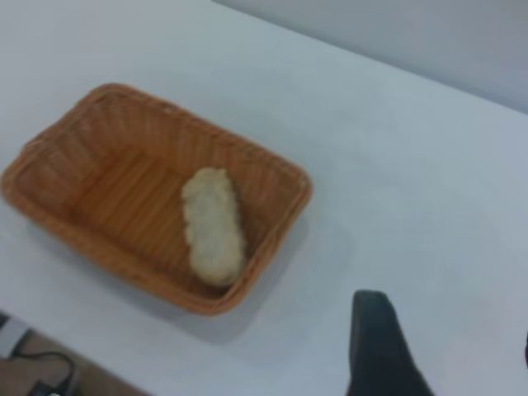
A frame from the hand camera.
Q: Which item is bigger in physical size, the basket weave or the bread?
A: basket weave
Q: In the photo, is the bread right or left of the basket weave?
A: right
